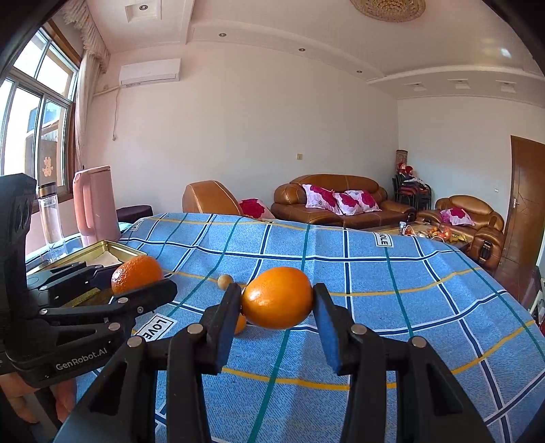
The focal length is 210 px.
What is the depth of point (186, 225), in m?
0.47
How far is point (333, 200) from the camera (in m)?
2.48
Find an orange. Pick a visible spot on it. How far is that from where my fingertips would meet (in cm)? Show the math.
Where the fingertips would meet: at (276, 292), depth ≈ 12.9 cm
Orange: at (277, 300), depth ≈ 9.9 cm
Forward = object depth − fingertip depth = 9.9 − 12.9 = -3.0 cm
Right of the fingertips ≈ 0.0 cm
Down from the fingertips ≈ -0.4 cm
Distance = √(forward² + right² + down²) = √((-3.0)² + 0.0² + (-0.4)²) = 3.0 cm
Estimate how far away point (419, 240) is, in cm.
35.7
